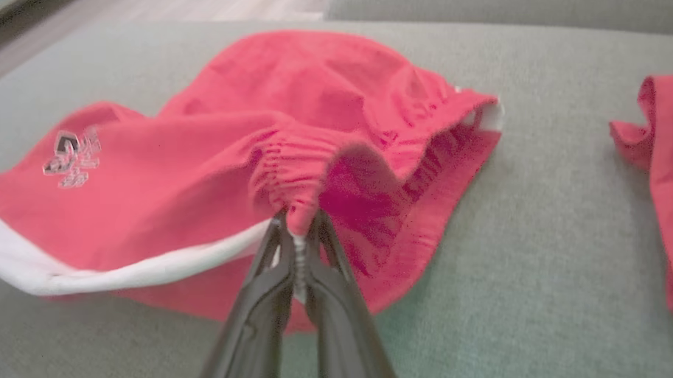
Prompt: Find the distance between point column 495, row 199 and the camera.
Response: 8.1 in

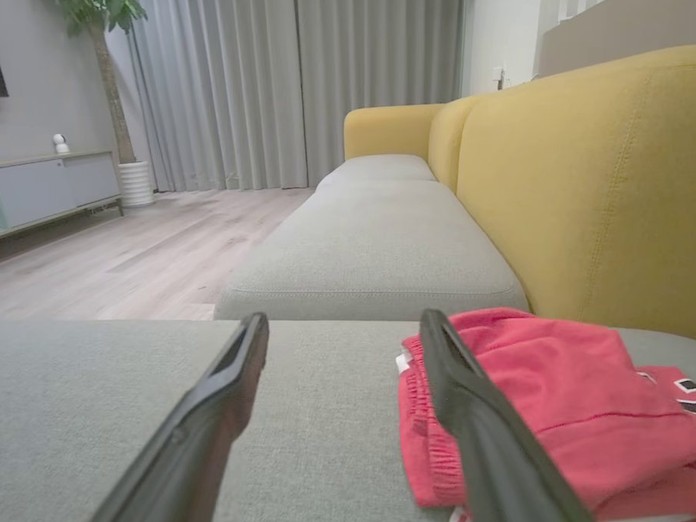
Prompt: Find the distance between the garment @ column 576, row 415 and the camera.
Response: 7.4 in

